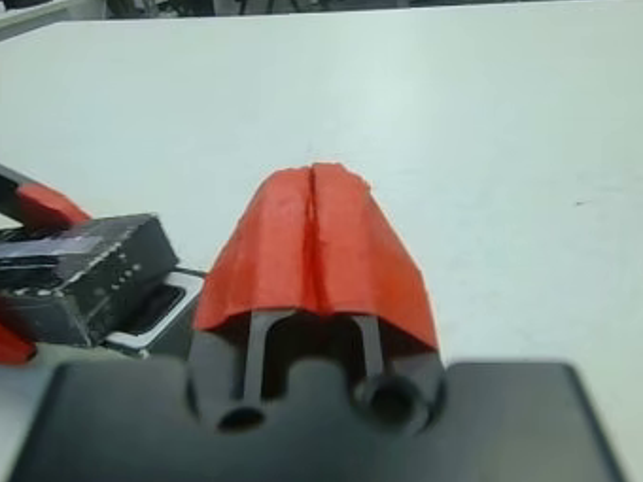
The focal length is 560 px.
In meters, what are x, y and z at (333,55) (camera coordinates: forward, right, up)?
(0.497, 0.011, 0.164)

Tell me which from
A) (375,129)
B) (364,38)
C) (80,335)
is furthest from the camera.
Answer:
(364,38)

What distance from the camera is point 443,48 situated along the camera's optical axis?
0.47 m

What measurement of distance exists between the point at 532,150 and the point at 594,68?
131 mm

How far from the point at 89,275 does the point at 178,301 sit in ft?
0.11

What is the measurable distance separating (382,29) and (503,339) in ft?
1.37

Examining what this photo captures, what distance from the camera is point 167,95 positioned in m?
0.47

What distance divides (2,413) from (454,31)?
458mm

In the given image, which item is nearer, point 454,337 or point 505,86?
point 454,337

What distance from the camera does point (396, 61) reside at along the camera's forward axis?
0.46m

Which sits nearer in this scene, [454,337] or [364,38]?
[454,337]

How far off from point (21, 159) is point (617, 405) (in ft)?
1.28

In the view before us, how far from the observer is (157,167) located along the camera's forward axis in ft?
1.16

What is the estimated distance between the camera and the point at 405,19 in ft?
1.83

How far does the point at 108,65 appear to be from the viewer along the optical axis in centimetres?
56.9

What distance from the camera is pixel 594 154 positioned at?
11.70 inches

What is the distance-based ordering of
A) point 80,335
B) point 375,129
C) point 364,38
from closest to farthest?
1. point 80,335
2. point 375,129
3. point 364,38

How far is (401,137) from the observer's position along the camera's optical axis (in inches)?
13.46

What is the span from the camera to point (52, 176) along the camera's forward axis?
36.4 cm

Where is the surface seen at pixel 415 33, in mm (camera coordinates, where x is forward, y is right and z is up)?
(515, 86, 191)

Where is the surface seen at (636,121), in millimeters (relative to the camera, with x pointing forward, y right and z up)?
(320, 177, 67)

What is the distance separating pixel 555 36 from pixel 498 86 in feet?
0.38
